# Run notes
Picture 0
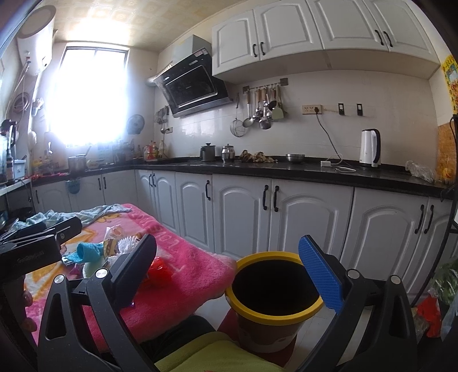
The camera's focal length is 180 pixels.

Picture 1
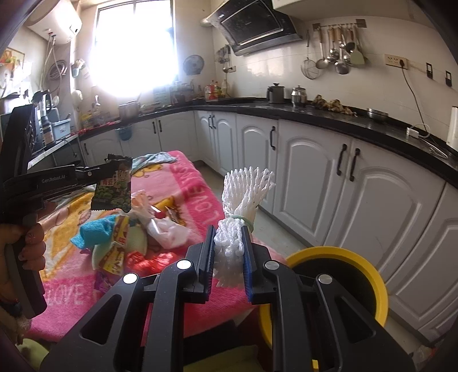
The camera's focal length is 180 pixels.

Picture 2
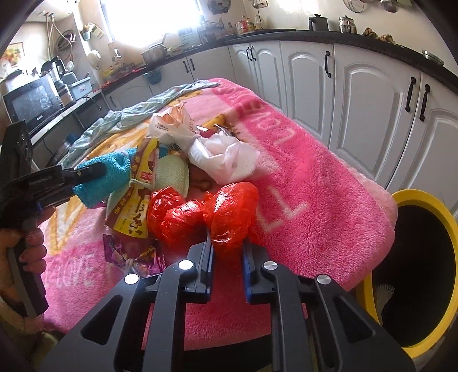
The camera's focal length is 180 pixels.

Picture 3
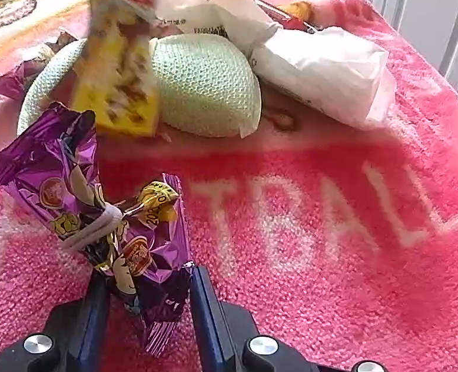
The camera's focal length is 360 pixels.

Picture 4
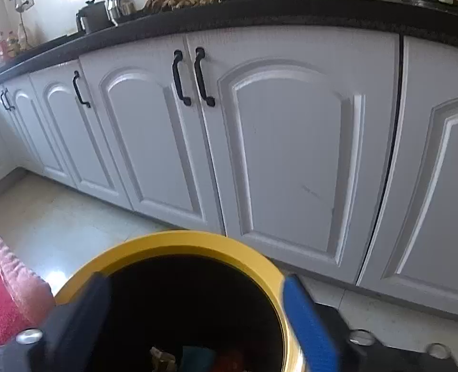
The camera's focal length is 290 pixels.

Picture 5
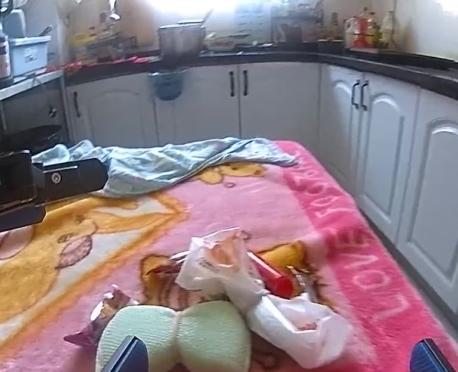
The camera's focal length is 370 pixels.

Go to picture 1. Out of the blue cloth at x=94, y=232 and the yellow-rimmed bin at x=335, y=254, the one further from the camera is the yellow-rimmed bin.
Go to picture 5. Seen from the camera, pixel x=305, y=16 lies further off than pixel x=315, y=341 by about 1.878 meters.
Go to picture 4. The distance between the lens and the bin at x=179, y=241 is 0.328 meters.
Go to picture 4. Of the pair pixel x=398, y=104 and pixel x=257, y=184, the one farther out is pixel x=257, y=184.
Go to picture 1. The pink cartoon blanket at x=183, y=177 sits 0.585 meters from the camera.
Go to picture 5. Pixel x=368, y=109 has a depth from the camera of 1.369 meters.
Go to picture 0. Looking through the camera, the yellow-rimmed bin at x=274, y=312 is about 0.494 meters away.
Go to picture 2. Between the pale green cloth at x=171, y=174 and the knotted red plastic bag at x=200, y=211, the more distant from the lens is the pale green cloth.
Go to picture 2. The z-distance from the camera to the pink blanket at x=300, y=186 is 0.179 meters.
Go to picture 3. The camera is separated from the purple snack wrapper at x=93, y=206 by 0.100 meters.
